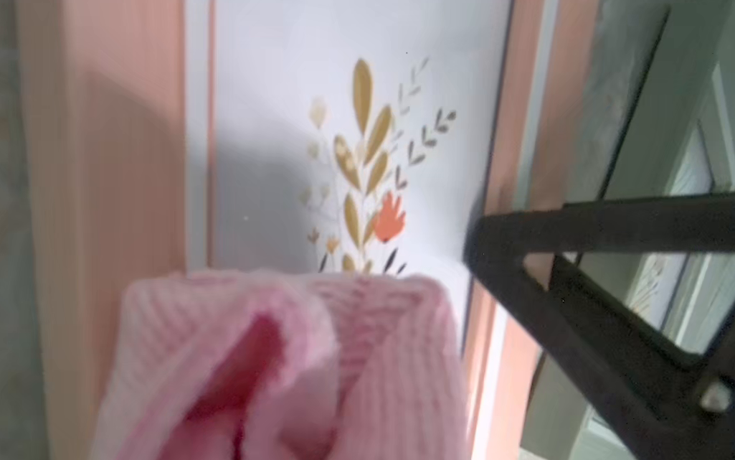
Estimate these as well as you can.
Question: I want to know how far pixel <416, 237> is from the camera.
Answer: 12.8 cm

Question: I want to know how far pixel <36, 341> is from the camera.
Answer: 7.0 cm

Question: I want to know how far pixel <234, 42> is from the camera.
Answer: 8.7 cm

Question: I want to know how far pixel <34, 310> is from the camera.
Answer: 7.0 cm

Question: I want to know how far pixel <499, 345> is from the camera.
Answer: 15.7 cm

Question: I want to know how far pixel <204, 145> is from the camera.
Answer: 8.2 cm

